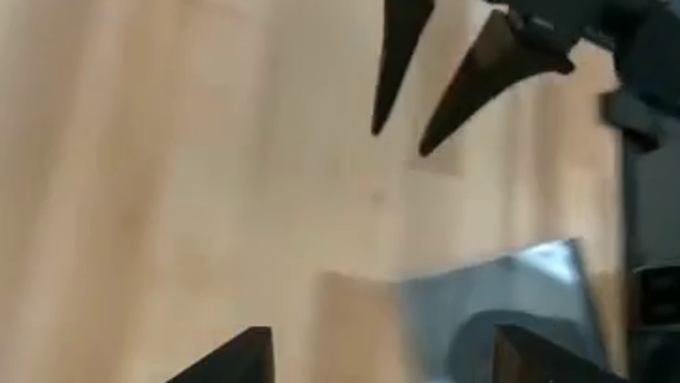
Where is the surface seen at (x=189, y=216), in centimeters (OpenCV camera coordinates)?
(-7.8, 1.3, 31.4)

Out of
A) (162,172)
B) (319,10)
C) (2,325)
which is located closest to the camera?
(2,325)

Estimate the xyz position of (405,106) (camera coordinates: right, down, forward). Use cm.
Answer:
(4.2, -5.4, 40.1)

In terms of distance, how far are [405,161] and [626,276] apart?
19.5 centimetres

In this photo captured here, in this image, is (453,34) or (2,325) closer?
(2,325)

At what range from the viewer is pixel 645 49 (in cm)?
26.3

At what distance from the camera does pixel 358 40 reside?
39.9cm

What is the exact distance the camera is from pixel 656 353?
411 mm

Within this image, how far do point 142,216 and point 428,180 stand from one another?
0.180m

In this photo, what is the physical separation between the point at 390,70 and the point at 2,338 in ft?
0.695

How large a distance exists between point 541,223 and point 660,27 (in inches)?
7.41

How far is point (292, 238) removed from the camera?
337mm

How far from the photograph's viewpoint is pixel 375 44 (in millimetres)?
404

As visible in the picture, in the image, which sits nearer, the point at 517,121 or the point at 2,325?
the point at 2,325

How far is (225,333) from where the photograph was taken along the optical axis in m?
0.304

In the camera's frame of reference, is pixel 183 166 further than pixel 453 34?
No

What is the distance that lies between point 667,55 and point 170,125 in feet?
0.775

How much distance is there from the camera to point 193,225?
313 mm

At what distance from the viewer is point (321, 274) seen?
33.8 cm

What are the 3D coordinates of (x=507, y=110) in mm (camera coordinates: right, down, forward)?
(120, -57, 444)

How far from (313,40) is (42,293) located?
0.213 metres

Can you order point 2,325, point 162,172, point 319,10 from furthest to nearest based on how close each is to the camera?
1. point 319,10
2. point 162,172
3. point 2,325

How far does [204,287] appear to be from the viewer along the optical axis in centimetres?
30.6
